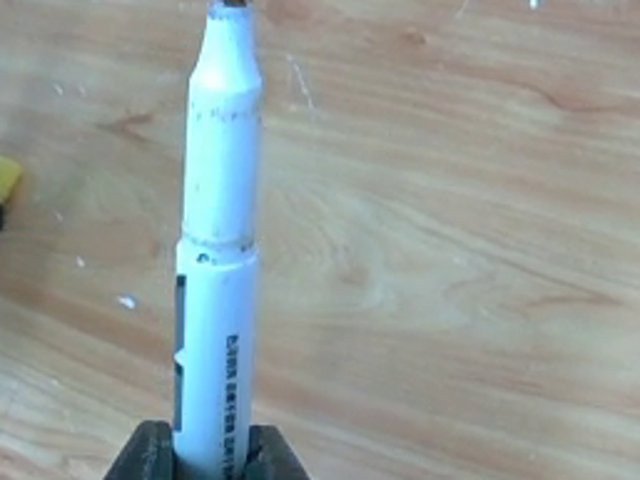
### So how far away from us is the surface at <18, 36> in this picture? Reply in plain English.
Its depth is about 39.9 cm.

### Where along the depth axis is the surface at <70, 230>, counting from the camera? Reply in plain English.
It's roughly 36.8 cm from the lens.

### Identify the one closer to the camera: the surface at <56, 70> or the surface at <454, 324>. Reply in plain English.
The surface at <454, 324> is closer.

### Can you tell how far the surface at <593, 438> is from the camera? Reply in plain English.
I'd estimate 30.7 cm.

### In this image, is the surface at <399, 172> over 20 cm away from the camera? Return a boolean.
true

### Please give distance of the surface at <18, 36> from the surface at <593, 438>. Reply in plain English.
The distance is about 27.3 cm.

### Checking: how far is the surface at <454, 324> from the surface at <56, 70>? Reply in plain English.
Approximately 19.1 cm.

